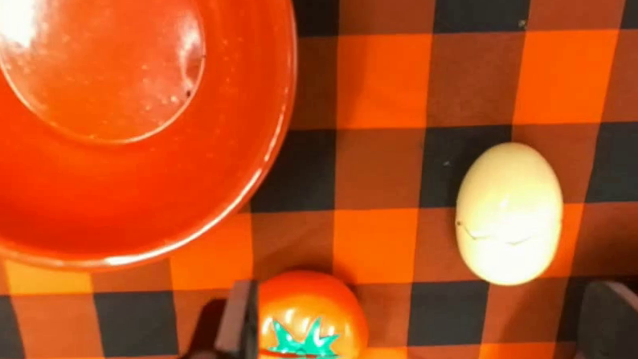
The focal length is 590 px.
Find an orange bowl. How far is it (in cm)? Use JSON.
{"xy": [58, 79], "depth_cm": 25.7}
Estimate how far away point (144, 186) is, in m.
0.257
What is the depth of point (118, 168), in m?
0.264
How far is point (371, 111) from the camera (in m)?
0.266
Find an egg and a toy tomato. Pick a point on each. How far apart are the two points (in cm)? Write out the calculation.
Egg: at (511, 197), depth ≈ 25.0 cm
Toy tomato: at (311, 313), depth ≈ 26.6 cm
Difference in the image plane ≈ 9.9 cm
Depth difference = 26.6 - 25.0 = 1.6 cm
Distance = sqrt(difference in the image plane^2 + depth difference^2) = sqrt(9.9^2 + 1.6^2) = 10.0 cm
